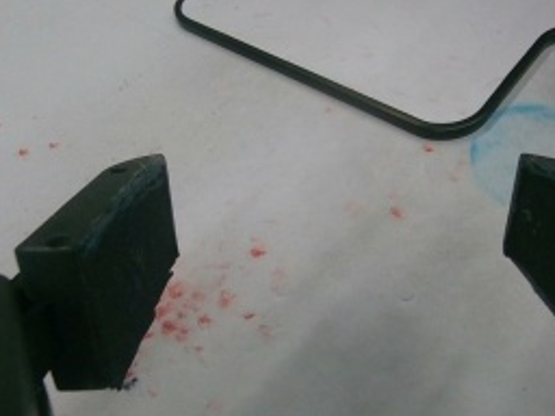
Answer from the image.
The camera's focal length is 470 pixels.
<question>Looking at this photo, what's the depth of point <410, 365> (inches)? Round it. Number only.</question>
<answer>5</answer>
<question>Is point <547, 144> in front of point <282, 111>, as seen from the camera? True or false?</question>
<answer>True.</answer>
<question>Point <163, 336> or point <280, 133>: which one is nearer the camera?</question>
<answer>point <163, 336></answer>
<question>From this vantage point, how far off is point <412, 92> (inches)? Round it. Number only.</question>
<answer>7</answer>
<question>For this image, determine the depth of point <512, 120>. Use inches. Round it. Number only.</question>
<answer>6</answer>
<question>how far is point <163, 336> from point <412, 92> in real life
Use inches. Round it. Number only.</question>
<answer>5</answer>
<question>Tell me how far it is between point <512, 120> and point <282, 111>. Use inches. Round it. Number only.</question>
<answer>3</answer>
